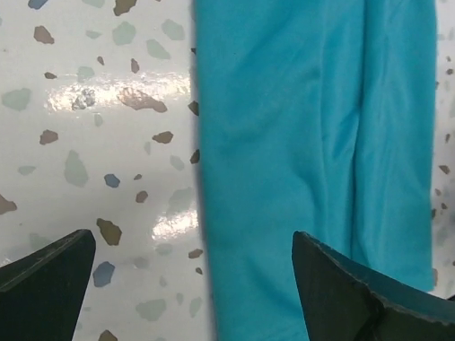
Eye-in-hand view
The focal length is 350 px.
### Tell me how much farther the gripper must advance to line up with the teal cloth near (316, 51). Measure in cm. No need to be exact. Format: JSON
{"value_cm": 17}

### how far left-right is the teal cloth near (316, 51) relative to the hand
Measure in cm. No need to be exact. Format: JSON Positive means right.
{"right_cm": 9}

